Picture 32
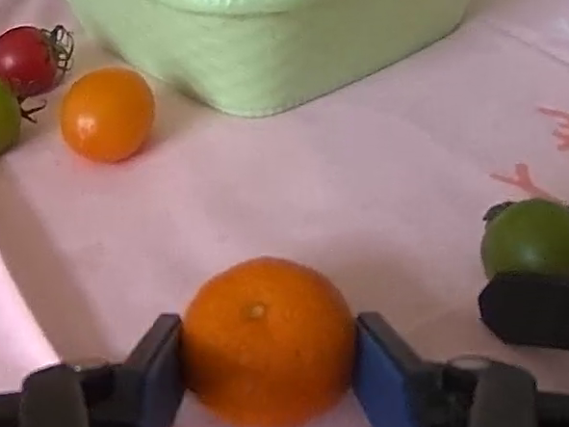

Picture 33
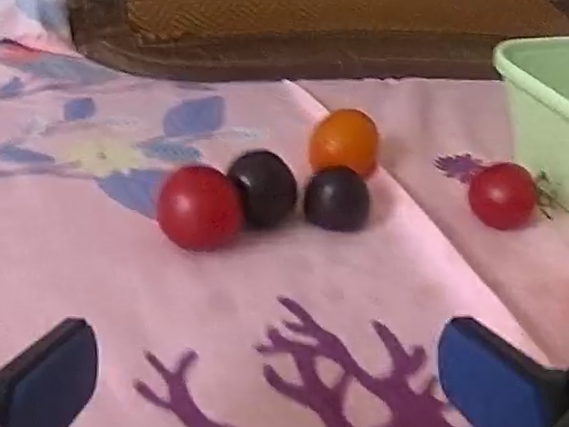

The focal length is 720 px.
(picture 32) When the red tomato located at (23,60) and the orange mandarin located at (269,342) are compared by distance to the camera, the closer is the orange mandarin.
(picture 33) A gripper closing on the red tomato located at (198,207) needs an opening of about three centimetres.
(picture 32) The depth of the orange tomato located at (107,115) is twenty-two centimetres.
